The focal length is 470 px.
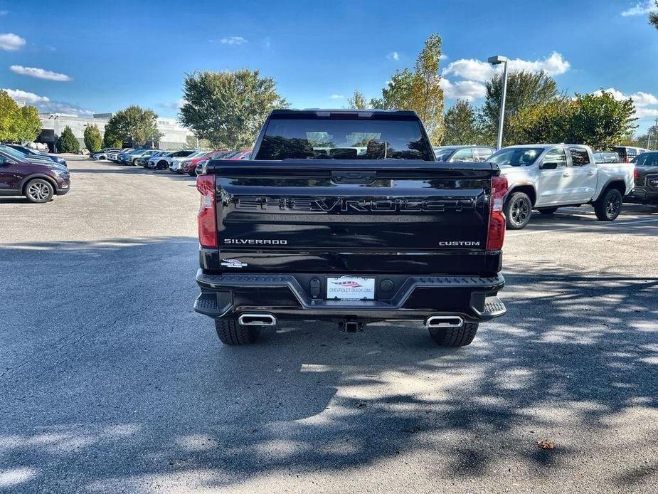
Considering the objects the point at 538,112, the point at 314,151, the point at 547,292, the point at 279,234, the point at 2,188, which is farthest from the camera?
the point at 538,112

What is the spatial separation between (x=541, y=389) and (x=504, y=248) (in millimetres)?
5438

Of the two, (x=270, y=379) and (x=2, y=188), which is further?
(x=2, y=188)

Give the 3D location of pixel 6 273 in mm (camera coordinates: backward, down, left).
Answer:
(-6629, 380, 4589)

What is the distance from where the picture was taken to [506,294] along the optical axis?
5.88 m

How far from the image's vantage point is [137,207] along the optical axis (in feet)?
46.5

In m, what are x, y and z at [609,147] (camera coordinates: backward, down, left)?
(-20.38, -4.34, -12.27)

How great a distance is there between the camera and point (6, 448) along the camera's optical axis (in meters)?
2.78

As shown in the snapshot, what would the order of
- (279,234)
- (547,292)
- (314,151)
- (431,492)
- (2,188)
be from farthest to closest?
1. (2,188)
2. (547,292)
3. (314,151)
4. (279,234)
5. (431,492)

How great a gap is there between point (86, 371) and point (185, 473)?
1680 mm

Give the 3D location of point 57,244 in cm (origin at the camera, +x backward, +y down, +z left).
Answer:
(-860, -5, 501)

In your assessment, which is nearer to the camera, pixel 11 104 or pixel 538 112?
pixel 538 112

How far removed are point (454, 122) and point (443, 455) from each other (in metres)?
44.9

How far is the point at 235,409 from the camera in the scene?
322 cm

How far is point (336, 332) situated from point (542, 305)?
8.47 feet

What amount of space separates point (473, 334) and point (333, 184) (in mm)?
2000

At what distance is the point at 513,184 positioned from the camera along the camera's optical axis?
10359 millimetres

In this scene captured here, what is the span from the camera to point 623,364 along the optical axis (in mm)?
3971

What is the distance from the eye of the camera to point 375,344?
4367mm

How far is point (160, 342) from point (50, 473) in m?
1.83

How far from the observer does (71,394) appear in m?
3.39

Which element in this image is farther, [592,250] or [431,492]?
[592,250]

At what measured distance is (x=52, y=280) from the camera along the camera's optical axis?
634 centimetres
